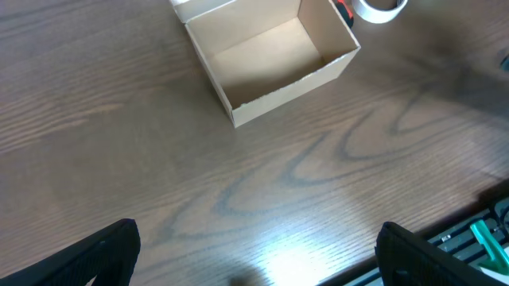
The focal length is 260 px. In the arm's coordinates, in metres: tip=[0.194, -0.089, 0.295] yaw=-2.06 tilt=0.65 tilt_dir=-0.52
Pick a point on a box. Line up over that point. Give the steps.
Box: at (276, 46)
Going straight down, the gripper lands at: (249, 202)
Error right in the picture ≈ 0.042 m
Error up in the picture ≈ 0.261 m
Picture right, in the arm's axes = (cos(yaw), sin(yaw)) = (cos(-2.06), sin(-2.06)) = (-0.470, -0.883)
Picture up, in the arm's axes = (-sin(yaw), cos(yaw)) = (0.883, -0.470)
Move = error right × picture right + error up × picture up = 0.042 × (-0.470, -0.883) + 0.261 × (0.883, -0.470) = (0.211, -0.160) m
New position = tip + move = (0.194, -0.089) + (0.211, -0.160) = (0.405, -0.249) m
Distance to move = √(0.211² + (-0.160)²) = 0.265 m
Already lined up (within 0.02 m)? 0.265 ≥ 0.02, so no
